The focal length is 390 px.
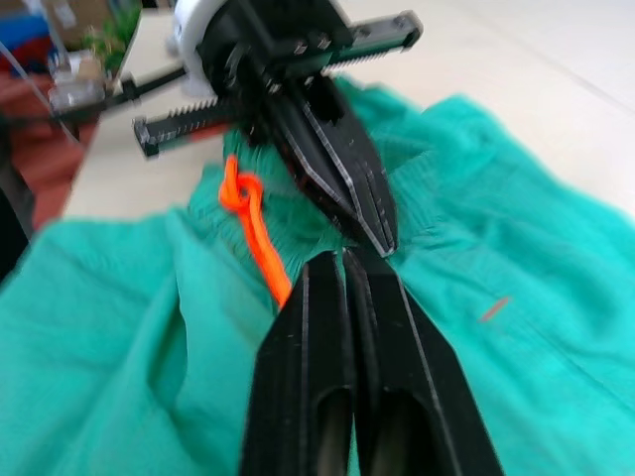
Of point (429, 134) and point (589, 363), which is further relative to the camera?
point (429, 134)

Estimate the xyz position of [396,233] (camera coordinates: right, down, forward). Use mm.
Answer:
(26, -1, 132)

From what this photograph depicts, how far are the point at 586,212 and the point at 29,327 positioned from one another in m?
0.227

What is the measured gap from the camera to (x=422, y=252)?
0.490 ft

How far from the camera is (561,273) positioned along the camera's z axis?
146 millimetres

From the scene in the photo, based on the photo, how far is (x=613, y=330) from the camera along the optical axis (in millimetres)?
134

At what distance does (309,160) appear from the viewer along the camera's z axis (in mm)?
131

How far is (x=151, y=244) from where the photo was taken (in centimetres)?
16.1

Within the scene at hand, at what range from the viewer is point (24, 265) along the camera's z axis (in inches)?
6.55

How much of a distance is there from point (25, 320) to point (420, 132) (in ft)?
0.611

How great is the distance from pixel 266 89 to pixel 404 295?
0.099m

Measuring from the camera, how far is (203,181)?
7.40 inches

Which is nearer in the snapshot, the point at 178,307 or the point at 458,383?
the point at 458,383

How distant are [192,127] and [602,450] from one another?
0.171 metres

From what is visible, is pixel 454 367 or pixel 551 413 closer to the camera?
pixel 454 367

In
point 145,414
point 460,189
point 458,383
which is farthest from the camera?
point 460,189

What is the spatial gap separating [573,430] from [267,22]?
16.2 cm

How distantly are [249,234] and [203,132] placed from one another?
0.044m

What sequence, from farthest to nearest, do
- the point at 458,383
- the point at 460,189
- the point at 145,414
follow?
1. the point at 460,189
2. the point at 145,414
3. the point at 458,383

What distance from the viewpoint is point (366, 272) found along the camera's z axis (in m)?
0.078

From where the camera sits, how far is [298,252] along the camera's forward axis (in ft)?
0.527

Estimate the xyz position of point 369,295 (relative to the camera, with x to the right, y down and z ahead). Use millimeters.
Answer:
(9, 11, 71)

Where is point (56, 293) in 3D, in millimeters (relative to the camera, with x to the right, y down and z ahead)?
(-107, 23, 156)
